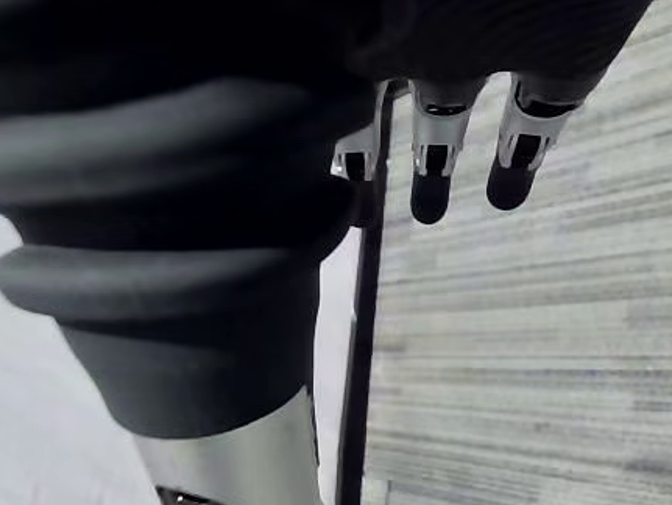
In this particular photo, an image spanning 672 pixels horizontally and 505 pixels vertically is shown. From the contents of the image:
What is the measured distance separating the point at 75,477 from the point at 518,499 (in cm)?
50.9

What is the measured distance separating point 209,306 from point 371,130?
89 mm

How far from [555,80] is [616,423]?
0.552m

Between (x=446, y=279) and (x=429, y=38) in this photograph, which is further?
(x=446, y=279)

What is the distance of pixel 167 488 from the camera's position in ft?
0.205

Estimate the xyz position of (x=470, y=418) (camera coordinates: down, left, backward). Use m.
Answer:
(0.233, -0.188, -0.636)

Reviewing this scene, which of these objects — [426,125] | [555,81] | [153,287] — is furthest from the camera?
[426,125]

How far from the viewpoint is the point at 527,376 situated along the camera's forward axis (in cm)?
59.7

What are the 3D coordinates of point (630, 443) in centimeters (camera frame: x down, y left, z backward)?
(21.2, -32.8, -49.2)

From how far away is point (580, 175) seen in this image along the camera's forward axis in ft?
2.056

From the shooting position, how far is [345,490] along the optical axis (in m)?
0.727

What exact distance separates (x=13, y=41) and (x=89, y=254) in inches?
0.76

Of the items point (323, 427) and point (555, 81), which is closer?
point (555, 81)

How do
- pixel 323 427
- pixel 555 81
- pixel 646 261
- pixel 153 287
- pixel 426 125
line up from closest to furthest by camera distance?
pixel 153 287 → pixel 555 81 → pixel 426 125 → pixel 646 261 → pixel 323 427

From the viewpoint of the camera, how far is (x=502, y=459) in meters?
0.587

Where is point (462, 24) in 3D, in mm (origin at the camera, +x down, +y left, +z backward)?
(-29, -16, -64)

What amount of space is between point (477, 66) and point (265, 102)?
0.041 meters

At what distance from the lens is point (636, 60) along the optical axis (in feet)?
2.056

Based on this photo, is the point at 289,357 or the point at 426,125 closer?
the point at 289,357

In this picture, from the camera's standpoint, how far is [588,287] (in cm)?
57.5

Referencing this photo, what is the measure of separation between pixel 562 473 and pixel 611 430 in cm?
7.8

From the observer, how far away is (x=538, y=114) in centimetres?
12.3

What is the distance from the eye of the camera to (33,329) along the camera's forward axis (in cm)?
47.1
